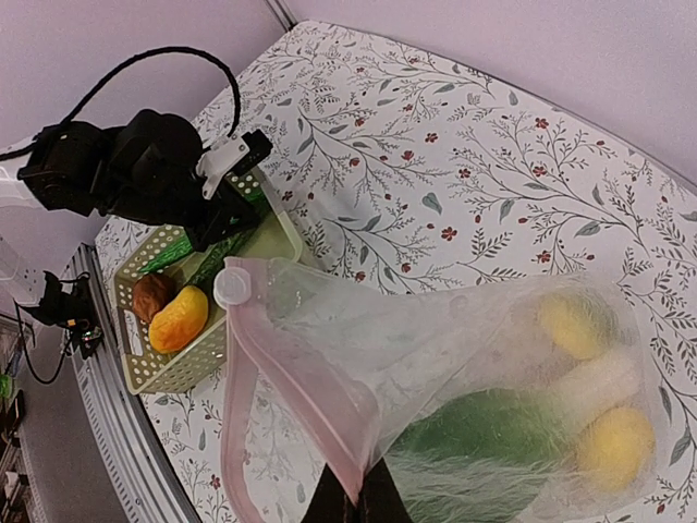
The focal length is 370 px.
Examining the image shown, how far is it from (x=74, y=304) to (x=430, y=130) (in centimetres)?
70.2

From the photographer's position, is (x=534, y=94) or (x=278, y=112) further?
(x=278, y=112)

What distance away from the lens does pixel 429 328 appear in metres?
0.352

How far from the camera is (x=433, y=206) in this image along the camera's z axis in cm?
41.9

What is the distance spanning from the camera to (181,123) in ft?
0.991

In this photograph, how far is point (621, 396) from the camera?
247 mm

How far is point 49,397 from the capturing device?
59.2 cm

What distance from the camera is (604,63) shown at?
30.2 cm

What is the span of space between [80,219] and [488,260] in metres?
0.864

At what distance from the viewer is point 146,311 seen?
466 millimetres

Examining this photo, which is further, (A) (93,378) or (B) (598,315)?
(A) (93,378)

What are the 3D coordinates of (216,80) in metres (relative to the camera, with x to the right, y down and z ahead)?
(-0.309, -0.414, 0.752)

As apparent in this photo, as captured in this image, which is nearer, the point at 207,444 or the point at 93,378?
the point at 207,444

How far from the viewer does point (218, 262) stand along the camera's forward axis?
0.484 meters

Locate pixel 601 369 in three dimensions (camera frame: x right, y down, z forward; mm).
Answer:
(219, 96, 262)

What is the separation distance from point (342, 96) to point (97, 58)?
51.1 centimetres

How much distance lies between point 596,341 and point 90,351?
77.1cm
